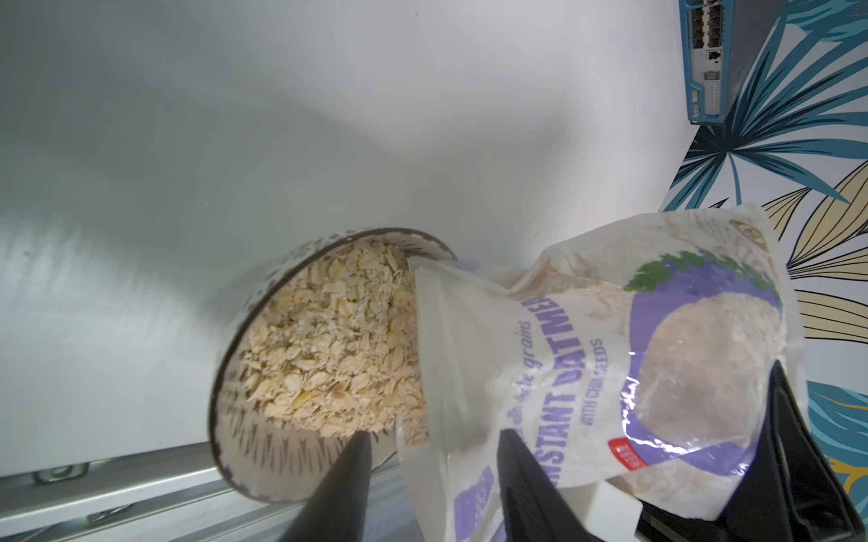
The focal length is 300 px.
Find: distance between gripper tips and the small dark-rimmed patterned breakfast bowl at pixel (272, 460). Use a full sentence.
Measured at the fingertips, my distance to the small dark-rimmed patterned breakfast bowl is 7.6 cm.

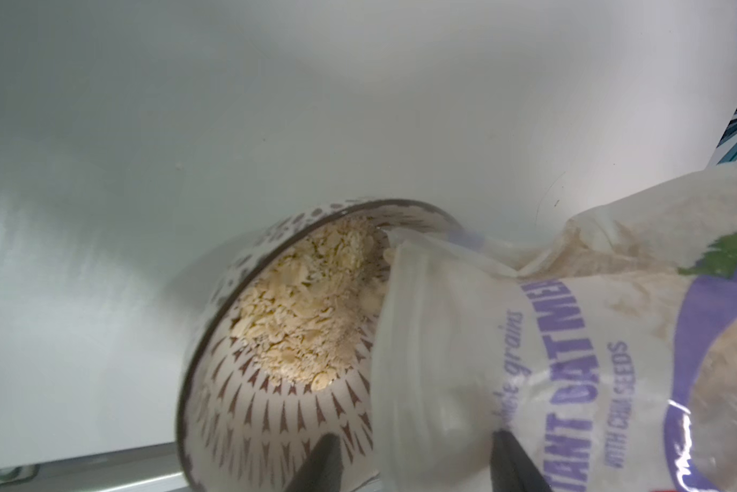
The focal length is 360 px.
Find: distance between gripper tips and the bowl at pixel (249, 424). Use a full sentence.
Measured at the fingertips, my distance to the bowl is 7.7 cm.

